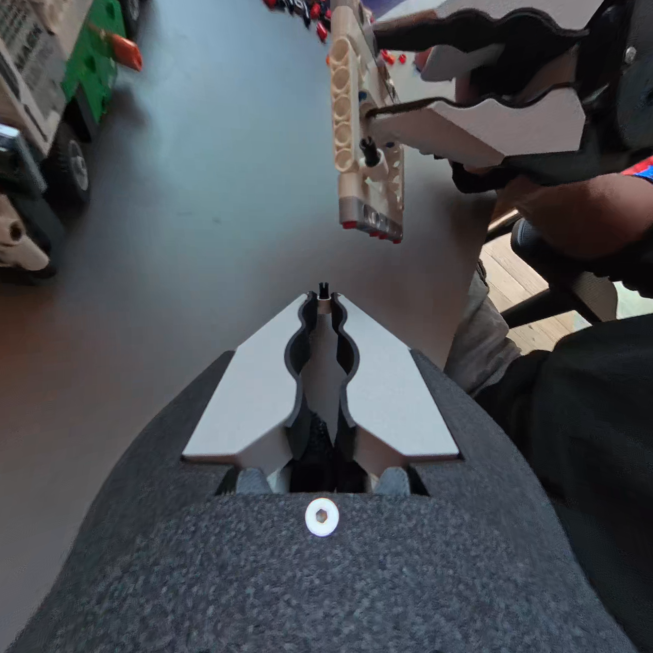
dist the small black pin at (x=322, y=287) to the panel at (x=348, y=106): 3.0 inches
camera depth of the spot at (x=495, y=368): 15.5 inches
the panel at (x=348, y=106) camera distance: 3.6 inches
sensor-to-grey table at (x=212, y=177) distance: 6.0 inches
the small black pin at (x=322, y=287) minus the spot at (x=464, y=452) depth: 3.2 inches
the grey table at (x=212, y=177)–the spot at (x=591, y=108) distance: 7.4 inches
the spot at (x=43, y=136) distance from lens: 3.3 inches
